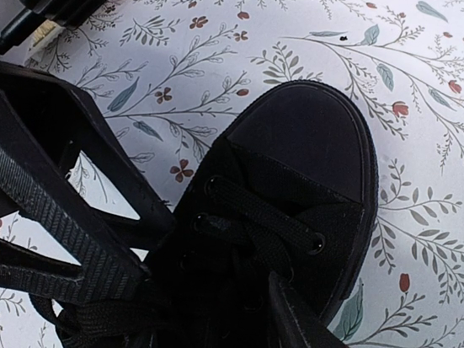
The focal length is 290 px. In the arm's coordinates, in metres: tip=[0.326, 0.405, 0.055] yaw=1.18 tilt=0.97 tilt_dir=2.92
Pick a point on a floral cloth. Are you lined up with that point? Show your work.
Floral cloth: at (220, 23)
Spot straight below the gripper: (214, 291)
Gap right in the picture: about 0.000 m
Gap up in the picture: about 0.198 m
Picture right, in the arm's axes = (cos(yaw), sin(yaw)) = (cos(1.18), sin(1.18)) = (0.381, 0.925)
Picture up, in the arm's axes = (-sin(yaw), cos(yaw)) = (-0.925, 0.381)
Move = gap right * picture right + gap up * picture up = 0.000 * (0.381, 0.925) + 0.198 * (-0.925, 0.381) = (-0.183, 0.075) m
Goal = tip + move = (0.326, 0.405) + (-0.183, 0.075) = (0.143, 0.480) m
Length of the move = sqrt((-0.183)^2 + 0.075^2) = 0.198 m
Lined up (within 0.02 m)? 0.198 >= 0.02, so no
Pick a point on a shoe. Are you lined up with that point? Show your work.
Shoe: at (280, 198)
Spot straight below the gripper: (214, 291)
Gap right in the picture: about 0.026 m
Gap up in the picture: about 0.034 m
Picture right, in the arm's axes = (cos(yaw), sin(yaw)) = (cos(1.18), sin(1.18)) = (0.381, 0.925)
Picture up, in the arm's axes = (-sin(yaw), cos(yaw)) = (-0.925, 0.381)
Move = gap right * picture right + gap up * picture up = 0.026 * (0.381, 0.925) + 0.034 * (-0.925, 0.381) = (-0.022, 0.037) m
Goal = tip + move = (0.326, 0.405) + (-0.022, 0.037) = (0.304, 0.442) m
Length of the move = sqrt((-0.022)^2 + 0.037^2) = 0.043 m
Lined up (within 0.02 m)? 0.043 >= 0.02, so no
